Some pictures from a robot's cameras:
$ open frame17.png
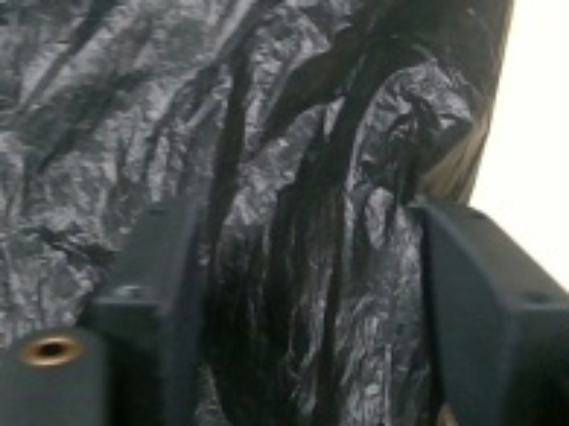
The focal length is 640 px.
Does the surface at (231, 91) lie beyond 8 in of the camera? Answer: Nope
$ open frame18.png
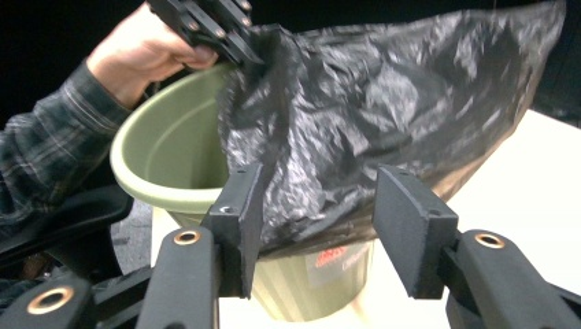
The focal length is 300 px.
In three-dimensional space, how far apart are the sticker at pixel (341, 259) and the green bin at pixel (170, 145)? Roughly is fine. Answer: Around 7 in, point to point.
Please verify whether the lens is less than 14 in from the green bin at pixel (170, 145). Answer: Yep
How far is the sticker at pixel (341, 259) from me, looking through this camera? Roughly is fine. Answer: Its depth is about 9 in.
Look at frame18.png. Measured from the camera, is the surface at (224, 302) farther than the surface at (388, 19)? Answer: Nope
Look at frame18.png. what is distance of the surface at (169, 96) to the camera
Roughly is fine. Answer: That's 11 in.
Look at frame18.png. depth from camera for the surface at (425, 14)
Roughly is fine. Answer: I'd estimate 53 in.
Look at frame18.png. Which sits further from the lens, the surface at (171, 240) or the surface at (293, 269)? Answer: The surface at (293, 269) is deeper.
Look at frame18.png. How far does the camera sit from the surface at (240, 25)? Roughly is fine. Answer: Maybe 11 in.
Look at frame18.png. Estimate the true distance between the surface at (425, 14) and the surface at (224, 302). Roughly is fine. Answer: roughly 58 in
